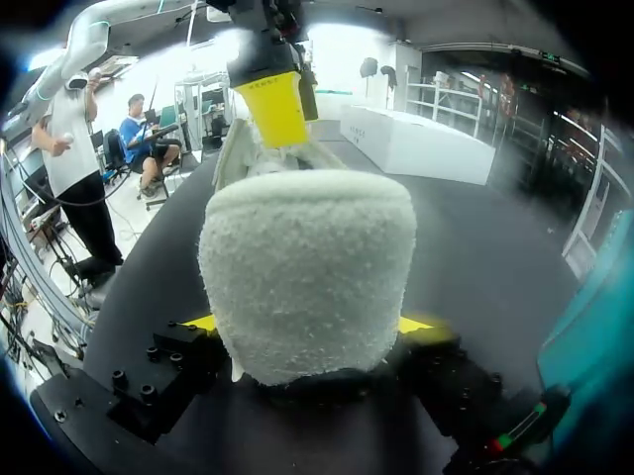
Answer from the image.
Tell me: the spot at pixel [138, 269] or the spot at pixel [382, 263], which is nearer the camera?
The spot at pixel [382, 263] is closer to the camera.
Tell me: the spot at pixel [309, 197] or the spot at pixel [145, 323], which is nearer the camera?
The spot at pixel [309, 197] is closer to the camera.
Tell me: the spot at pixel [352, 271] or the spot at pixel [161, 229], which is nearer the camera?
The spot at pixel [352, 271] is closer to the camera.
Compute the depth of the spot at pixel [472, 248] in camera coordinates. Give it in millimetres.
Depth: 189 millimeters.
